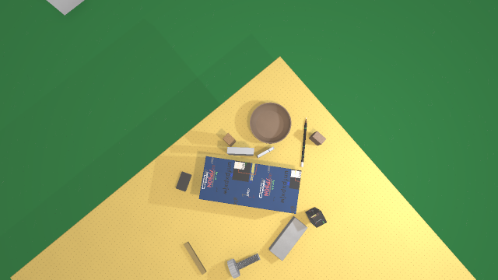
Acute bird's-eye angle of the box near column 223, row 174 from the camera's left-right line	9 degrees
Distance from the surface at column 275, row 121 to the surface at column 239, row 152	6.7 in
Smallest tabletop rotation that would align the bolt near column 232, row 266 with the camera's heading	64 degrees
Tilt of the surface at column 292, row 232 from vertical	90 degrees
